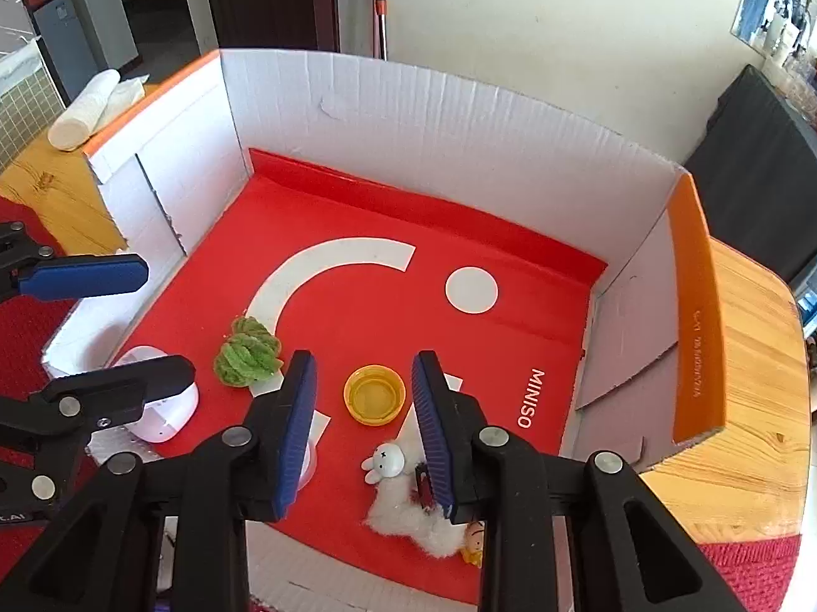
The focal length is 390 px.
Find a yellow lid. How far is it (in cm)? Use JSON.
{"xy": [372, 391], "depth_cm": 18.8}
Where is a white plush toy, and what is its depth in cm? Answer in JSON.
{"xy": [387, 462], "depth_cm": 15.3}
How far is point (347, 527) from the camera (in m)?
0.15
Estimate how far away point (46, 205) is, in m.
0.30
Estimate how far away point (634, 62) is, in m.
0.83
